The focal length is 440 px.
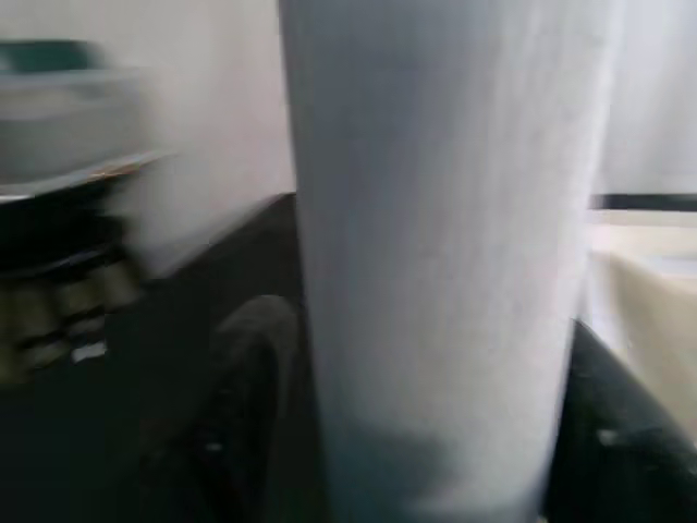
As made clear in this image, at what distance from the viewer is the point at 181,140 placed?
830 millimetres

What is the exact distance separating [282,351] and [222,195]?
2.791 feet

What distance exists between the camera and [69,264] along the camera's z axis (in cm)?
86.9

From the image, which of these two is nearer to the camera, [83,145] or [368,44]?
[368,44]

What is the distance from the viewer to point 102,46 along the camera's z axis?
790 mm

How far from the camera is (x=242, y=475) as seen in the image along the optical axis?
2.56 inches

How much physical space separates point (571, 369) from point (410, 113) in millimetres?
41

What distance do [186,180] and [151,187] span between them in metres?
0.067

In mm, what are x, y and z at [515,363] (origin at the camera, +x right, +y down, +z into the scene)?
(21, 14, 57)

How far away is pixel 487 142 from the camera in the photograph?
2.06 inches

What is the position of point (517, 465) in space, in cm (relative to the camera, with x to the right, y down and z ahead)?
(2.4, 2.9, 6.2)

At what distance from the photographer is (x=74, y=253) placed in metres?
0.868

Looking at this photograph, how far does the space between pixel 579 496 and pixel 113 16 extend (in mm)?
962

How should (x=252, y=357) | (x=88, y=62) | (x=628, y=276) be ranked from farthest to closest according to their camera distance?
(x=88, y=62) → (x=628, y=276) → (x=252, y=357)

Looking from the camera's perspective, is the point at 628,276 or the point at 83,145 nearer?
the point at 628,276

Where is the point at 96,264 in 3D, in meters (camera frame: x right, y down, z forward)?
(-0.509, 0.016, 0.888)

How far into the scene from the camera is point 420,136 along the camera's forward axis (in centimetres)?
5.3

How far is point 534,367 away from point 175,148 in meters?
0.879

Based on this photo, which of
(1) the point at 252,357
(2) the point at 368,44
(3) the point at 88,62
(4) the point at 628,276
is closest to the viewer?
(2) the point at 368,44

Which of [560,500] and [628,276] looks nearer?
[560,500]

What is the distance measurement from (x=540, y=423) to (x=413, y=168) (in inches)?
1.55

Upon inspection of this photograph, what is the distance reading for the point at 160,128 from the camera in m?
0.822

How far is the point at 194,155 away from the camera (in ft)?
2.764
